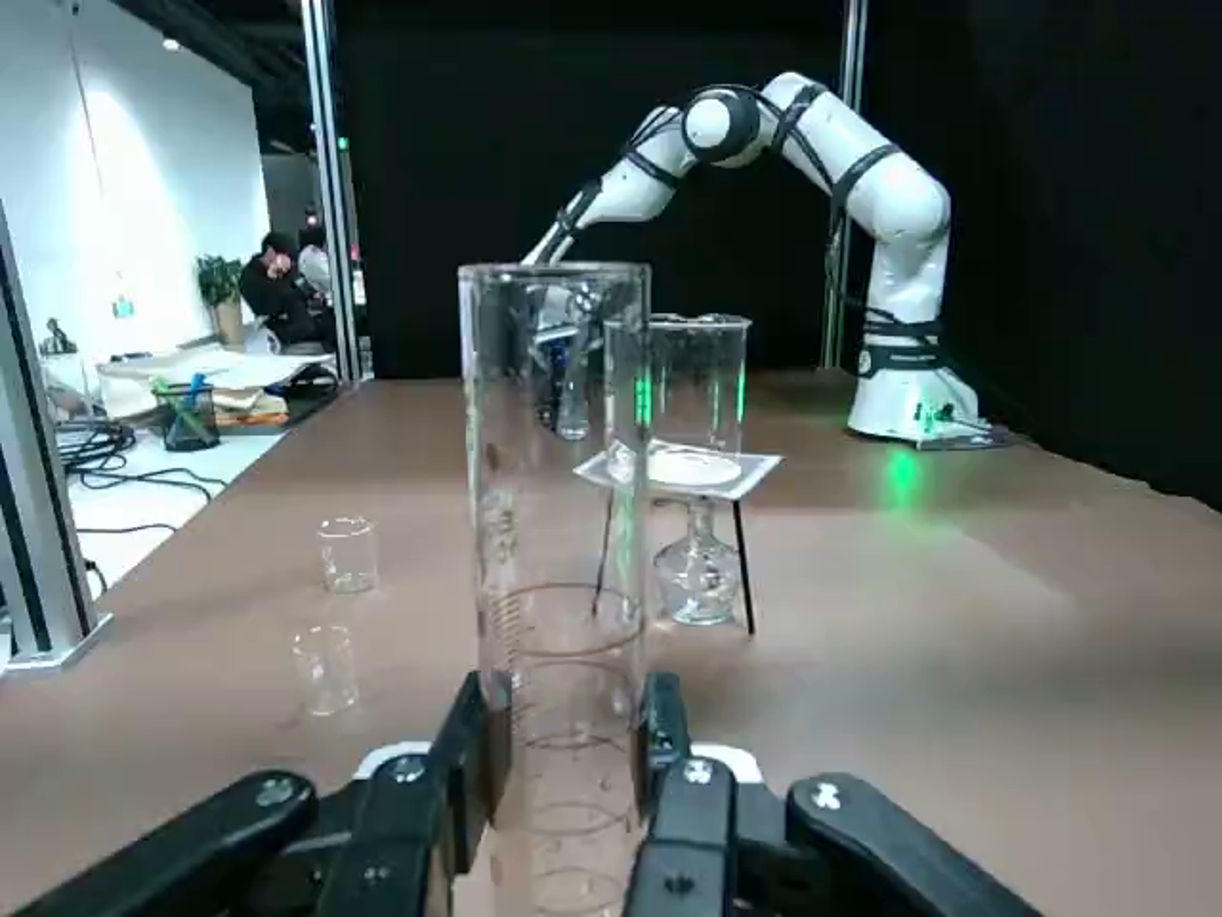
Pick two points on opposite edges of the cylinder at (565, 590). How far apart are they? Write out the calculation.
Actual size ≈ 2.9 cm
Edges: (476, 590), (642, 590)
Apparent size = 642 - 476 = 166 px
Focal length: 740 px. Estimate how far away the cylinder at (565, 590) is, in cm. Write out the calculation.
Distance = focal length × actual size / apparent size = 740 × 2.9 / 166 = 12.9 cm
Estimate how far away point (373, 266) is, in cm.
163.8
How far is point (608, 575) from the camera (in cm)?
12.7
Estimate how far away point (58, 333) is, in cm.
123.4
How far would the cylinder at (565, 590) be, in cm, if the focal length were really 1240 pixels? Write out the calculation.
Distance = focal length × actual size / apparent size = 1240 × 2.9 / 166 = 21.7 cm
